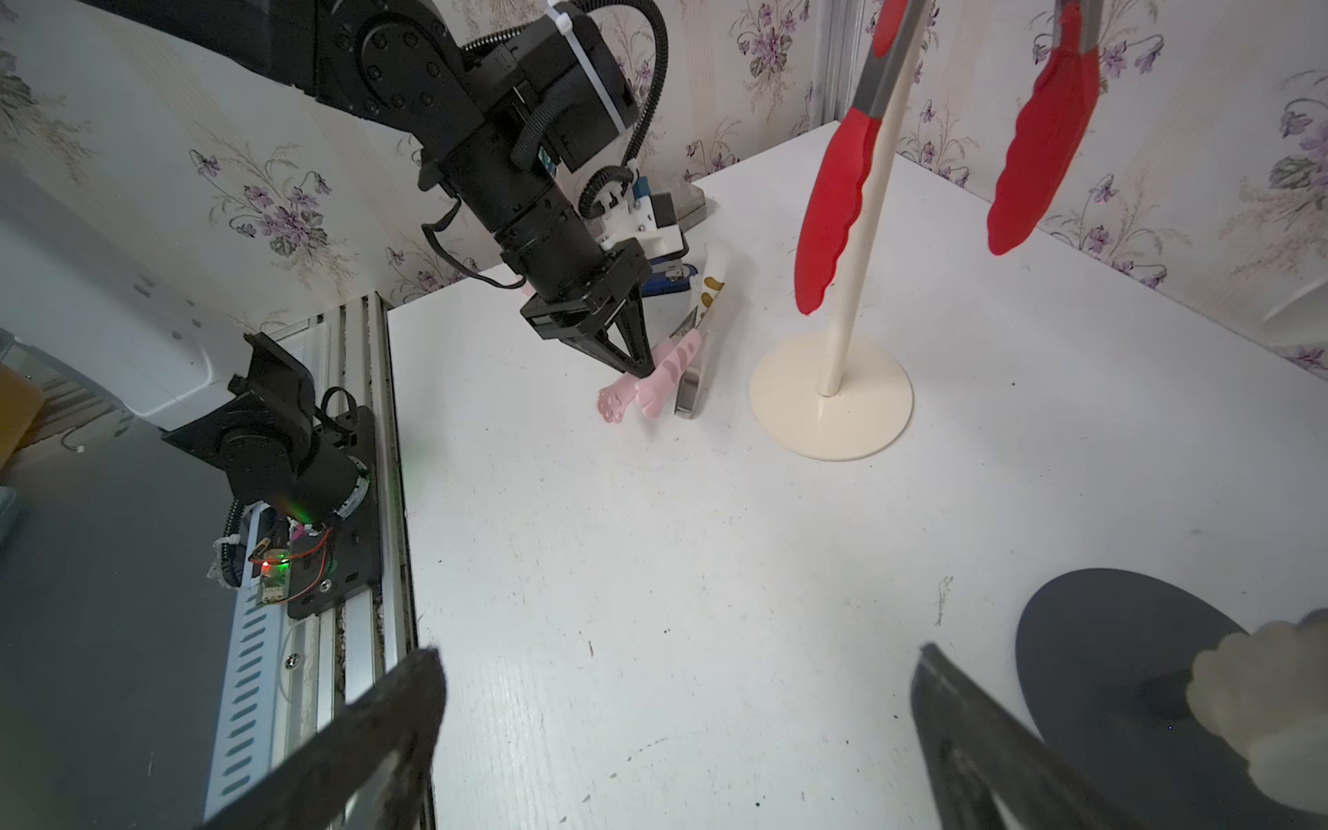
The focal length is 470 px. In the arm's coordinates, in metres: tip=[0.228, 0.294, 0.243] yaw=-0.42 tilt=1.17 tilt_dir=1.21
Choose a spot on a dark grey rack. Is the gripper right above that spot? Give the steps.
Dark grey rack: at (1092, 647)
Spot straight below the gripper: (727, 779)
Gap right in the image ≈ 0.224 m
Gap up in the image ≈ 0.060 m
Image right, in the arm's axes = (cos(yaw), sin(yaw)) = (cos(-0.42), sin(-0.42)) = (0.913, -0.408)
Image up, in the arm's axes = (-sin(yaw), cos(yaw)) = (0.408, 0.913)
Move = gap right × image right + gap up × image up = 0.224 × (0.913, -0.408) + 0.060 × (0.408, 0.913) = (0.229, -0.037) m
Target = tip + move = (0.228, 0.294) + (0.229, -0.037) = (0.457, 0.257) m
Distance to move = √(0.229² + (-0.037)²) = 0.232 m
Lined up (within 0.02 m)? 0.232 ≥ 0.02, so no
